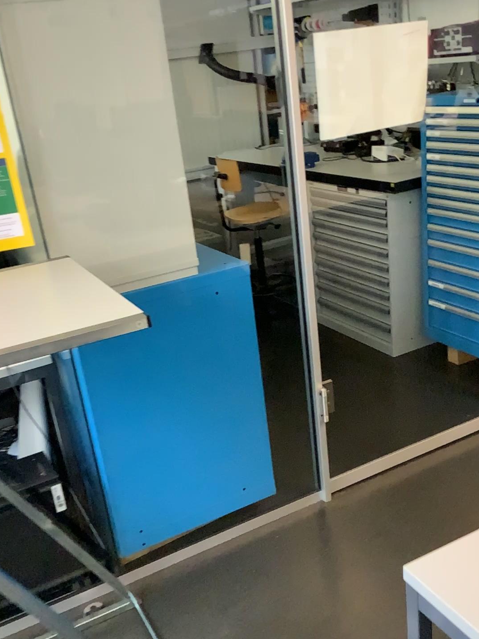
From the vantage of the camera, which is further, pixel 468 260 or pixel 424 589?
pixel 468 260

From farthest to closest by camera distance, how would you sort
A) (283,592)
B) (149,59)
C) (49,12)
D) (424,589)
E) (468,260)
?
(468,260) → (283,592) → (149,59) → (49,12) → (424,589)

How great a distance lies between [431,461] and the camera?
270cm

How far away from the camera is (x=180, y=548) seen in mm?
2347

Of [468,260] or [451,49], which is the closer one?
[468,260]

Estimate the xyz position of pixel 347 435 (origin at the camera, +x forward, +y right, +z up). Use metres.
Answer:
(2.93, 0.45, -0.48)

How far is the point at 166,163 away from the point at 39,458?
1.19 m

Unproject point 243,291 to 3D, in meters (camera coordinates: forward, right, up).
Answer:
(2.28, 0.01, 0.09)

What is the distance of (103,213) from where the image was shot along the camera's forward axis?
198cm

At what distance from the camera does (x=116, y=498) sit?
222 cm

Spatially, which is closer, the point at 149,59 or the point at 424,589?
the point at 424,589

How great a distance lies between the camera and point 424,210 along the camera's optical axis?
3475 mm

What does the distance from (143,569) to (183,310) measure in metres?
0.85

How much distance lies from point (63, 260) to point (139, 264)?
33 centimetres

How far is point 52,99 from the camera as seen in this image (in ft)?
6.06

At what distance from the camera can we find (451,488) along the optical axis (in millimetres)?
2515

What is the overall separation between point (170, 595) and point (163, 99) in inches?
57.3

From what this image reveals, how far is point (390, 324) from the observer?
12.1 ft

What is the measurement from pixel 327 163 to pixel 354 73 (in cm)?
155

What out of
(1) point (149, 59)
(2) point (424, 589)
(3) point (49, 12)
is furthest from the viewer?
(1) point (149, 59)

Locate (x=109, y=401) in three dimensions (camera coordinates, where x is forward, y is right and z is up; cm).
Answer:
(213, -39, -25)

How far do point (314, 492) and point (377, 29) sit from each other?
1.56 metres

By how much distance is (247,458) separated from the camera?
7.96 ft
